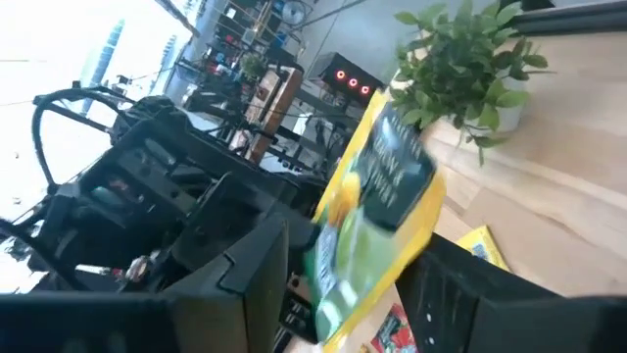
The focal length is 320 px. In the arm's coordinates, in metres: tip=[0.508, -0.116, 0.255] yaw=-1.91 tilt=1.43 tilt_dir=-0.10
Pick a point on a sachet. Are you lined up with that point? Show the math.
Sachet: at (377, 210)
Going straight down, the gripper lands at: (347, 230)
Error right in the image ≈ 0.017 m
Error up in the image ≈ -0.006 m (as if seen from straight overhead; perspective puts the point's pixel above the landing spot)
Image right, in the arm's axes = (cos(yaw), sin(yaw)) = (cos(-1.91), sin(-1.91)) = (-0.333, -0.943)
Image up, in the arm's axes = (-sin(yaw), cos(yaw)) = (0.943, -0.333)
Move = error right × image right + error up × image up = 0.017 × (-0.333, -0.943) + (-0.006) × (0.943, -0.333) = (-0.011, -0.014) m
Goal = tip + move = (0.508, -0.116) + (-0.011, -0.014) = (0.497, -0.130) m
Distance to move = √((-0.011)² + (-0.014)²) = 0.018 m
Lined up (within 0.02 m)? 0.018 < 0.02, so yes
